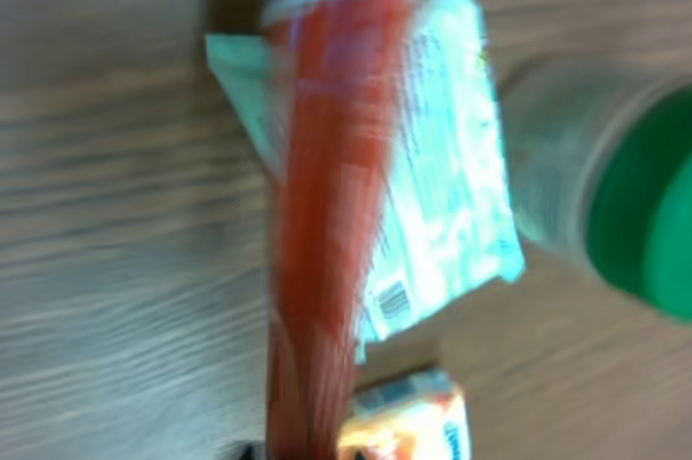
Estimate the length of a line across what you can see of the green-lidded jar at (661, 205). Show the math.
Actual size ≈ 6.1 cm
Edge pixels: (649, 303), (679, 73)
Apparent size = sqrt((679 - 649)^2 + (303 - 73)^2) = 232 px
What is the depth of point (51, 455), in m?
0.201
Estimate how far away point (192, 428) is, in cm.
21.7
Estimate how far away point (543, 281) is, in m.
0.245
